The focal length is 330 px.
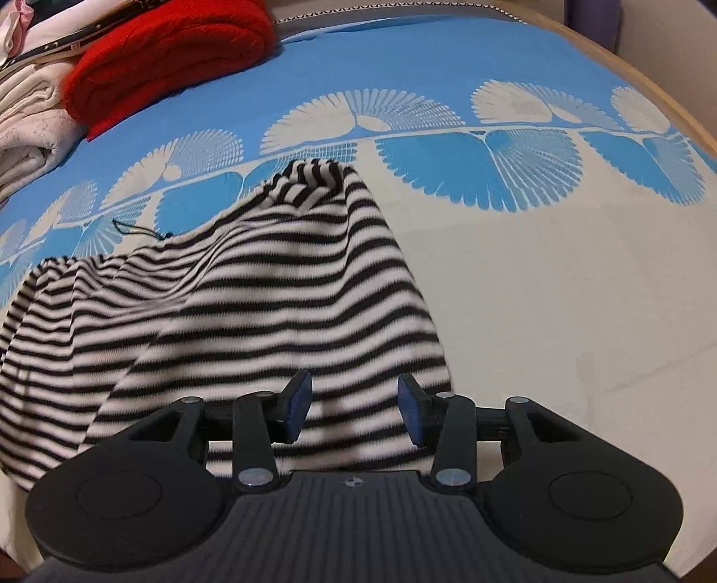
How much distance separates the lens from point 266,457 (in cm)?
6.4

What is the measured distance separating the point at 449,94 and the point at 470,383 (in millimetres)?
439

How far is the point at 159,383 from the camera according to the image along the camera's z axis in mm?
179

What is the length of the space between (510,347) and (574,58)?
0.780 metres

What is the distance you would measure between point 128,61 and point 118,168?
322 mm

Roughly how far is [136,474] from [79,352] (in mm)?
223

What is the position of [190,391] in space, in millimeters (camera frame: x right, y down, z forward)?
(-101, 55, 184)

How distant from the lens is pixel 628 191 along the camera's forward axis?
0.973 feet

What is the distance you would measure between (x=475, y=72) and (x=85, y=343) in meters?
0.677

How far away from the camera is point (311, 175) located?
0.251 metres

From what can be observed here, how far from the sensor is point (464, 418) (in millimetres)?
81

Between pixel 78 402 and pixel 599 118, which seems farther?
pixel 599 118

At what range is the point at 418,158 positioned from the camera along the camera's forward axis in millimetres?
355

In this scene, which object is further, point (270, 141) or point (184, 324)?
point (270, 141)

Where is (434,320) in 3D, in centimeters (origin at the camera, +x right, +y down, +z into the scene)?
(6.1, 1.5, 25.2)

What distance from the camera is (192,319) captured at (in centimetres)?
19.1

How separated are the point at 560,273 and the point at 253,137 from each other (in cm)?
43.2

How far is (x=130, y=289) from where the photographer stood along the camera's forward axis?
227mm

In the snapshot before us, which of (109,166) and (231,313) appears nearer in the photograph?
(231,313)

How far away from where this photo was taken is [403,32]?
639 mm

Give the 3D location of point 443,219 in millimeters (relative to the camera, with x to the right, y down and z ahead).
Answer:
(83, -76, 302)

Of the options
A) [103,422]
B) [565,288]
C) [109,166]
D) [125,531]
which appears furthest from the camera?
[109,166]

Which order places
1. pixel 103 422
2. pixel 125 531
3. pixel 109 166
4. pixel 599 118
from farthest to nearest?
pixel 109 166 > pixel 599 118 > pixel 103 422 > pixel 125 531
